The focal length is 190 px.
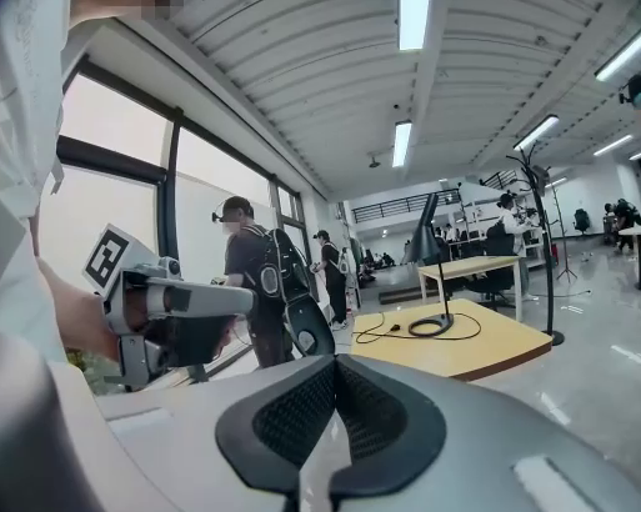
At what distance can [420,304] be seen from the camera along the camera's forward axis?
10.300ft

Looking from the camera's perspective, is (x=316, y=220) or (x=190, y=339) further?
(x=316, y=220)

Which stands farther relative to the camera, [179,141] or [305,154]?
[305,154]

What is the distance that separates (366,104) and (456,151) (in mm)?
2541

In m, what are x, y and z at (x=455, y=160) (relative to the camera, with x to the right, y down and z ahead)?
(3.042, -2.237, 3.452)

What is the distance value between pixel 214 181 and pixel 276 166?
1.143m

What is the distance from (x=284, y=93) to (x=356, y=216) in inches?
161.91

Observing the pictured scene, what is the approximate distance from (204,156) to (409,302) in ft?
13.116

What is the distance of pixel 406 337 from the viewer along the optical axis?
603mm

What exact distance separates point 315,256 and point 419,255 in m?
3.022

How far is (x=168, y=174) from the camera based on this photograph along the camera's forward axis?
3.732 feet

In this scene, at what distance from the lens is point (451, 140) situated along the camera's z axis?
262.4cm

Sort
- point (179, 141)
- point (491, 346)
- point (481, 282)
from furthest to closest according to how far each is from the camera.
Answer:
point (481, 282) → point (179, 141) → point (491, 346)

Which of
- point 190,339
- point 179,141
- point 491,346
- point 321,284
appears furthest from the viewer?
point 321,284

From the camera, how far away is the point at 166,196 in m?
1.125

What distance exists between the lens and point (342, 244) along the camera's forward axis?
343.4cm

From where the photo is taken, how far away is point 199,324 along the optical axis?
15.9cm

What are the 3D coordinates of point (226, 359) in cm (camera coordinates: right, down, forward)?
(-80.7, 86.2, 139.7)

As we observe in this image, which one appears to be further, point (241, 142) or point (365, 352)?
point (241, 142)

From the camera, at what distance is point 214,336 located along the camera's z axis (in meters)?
0.169

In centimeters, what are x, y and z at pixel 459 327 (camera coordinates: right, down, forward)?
(50.4, 26.2, 55.7)

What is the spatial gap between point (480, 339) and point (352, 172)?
13.070ft

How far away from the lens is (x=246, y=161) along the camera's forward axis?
224.8cm
